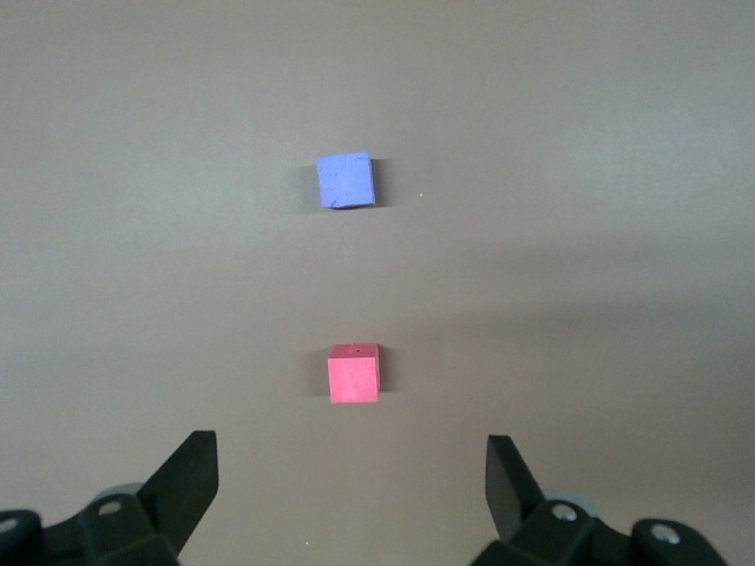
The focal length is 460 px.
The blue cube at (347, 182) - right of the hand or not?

no

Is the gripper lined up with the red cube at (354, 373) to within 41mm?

no

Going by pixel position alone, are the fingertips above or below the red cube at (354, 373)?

below

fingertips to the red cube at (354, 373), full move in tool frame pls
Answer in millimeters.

left: 24, down: 80, forward: 403

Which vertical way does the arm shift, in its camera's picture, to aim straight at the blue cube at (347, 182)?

up

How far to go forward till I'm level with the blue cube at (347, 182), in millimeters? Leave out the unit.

386

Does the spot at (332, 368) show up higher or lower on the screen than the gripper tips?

higher

